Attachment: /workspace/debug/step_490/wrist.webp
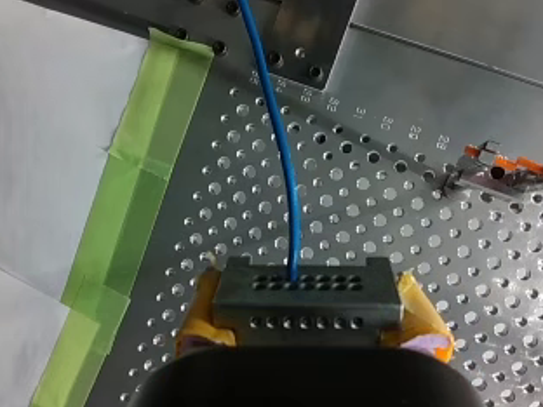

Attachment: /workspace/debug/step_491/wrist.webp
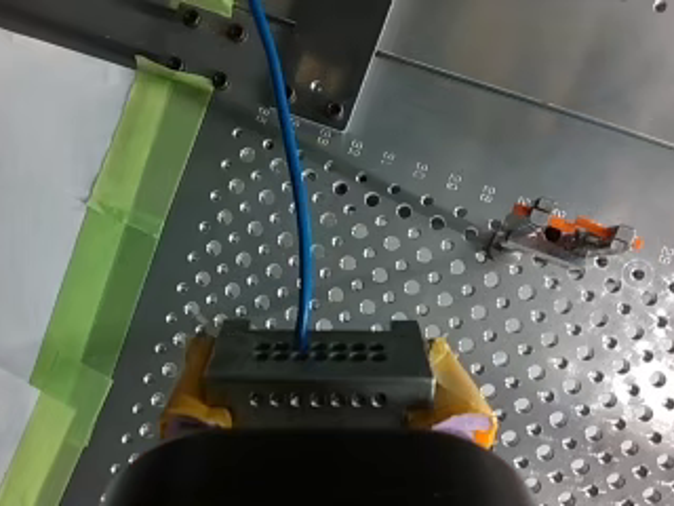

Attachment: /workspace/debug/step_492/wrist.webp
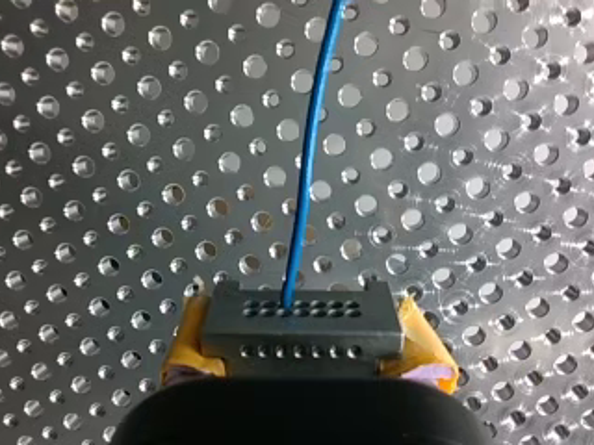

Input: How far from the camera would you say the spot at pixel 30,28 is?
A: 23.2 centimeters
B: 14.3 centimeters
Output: A: 23.2 centimeters
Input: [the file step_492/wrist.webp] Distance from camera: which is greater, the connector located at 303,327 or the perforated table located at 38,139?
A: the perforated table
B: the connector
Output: A: the perforated table
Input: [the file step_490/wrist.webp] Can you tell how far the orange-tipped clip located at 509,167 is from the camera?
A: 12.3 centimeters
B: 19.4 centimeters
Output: B: 19.4 centimeters
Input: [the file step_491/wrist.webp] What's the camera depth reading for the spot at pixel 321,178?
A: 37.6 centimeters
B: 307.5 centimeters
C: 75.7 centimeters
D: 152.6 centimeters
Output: A: 37.6 centimeters
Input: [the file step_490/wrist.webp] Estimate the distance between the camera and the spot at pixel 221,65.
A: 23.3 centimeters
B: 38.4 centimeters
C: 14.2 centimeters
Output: B: 38.4 centimeters
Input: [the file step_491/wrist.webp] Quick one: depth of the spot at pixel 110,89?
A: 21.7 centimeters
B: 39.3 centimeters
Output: B: 39.3 centimeters
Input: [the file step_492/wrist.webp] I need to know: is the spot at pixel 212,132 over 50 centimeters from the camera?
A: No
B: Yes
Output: A: No
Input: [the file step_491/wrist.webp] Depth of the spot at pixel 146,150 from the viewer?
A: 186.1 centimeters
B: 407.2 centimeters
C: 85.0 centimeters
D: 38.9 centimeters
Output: D: 38.9 centimeters
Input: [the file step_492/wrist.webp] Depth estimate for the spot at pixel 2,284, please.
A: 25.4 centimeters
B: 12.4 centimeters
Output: A: 25.4 centimeters
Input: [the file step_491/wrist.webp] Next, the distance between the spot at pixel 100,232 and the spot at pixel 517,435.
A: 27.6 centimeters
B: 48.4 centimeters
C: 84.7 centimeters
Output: A: 27.6 centimeters
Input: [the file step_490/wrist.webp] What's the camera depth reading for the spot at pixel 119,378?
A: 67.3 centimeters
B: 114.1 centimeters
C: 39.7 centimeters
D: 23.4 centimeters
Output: C: 39.7 centimeters
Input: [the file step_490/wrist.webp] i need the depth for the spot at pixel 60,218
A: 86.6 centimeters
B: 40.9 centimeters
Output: B: 40.9 centimeters
